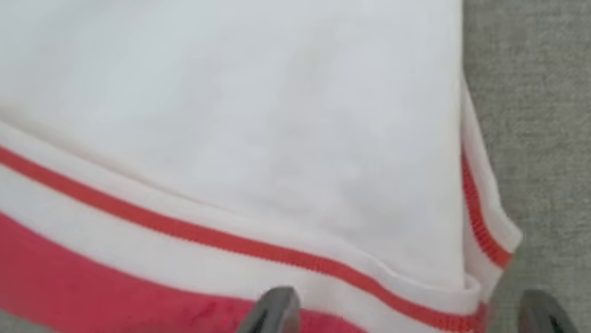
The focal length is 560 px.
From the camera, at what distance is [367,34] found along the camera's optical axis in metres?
0.113

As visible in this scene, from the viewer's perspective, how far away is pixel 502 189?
0.113 m

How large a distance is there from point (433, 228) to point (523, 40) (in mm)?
46

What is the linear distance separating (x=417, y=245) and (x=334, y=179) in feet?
0.070

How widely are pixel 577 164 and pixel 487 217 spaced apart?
2.2 centimetres

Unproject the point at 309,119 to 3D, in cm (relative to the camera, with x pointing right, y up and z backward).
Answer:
(0.3, 0.9, -11.7)

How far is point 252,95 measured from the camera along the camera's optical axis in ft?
0.401

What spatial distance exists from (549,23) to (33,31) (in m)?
0.112

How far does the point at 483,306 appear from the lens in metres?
0.109

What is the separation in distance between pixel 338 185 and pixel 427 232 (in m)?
0.020

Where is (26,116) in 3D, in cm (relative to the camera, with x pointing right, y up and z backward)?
(-5.6, 1.0, -13.5)

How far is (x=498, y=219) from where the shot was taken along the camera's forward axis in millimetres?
110

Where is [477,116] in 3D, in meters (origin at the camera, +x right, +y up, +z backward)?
(0.038, 0.011, -0.116)

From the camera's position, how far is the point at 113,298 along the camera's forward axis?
125 millimetres

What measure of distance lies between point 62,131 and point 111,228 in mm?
24

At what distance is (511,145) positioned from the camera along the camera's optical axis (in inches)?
4.46

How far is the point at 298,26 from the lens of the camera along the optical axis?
0.121 m

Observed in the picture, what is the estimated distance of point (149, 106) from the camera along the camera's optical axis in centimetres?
12.8
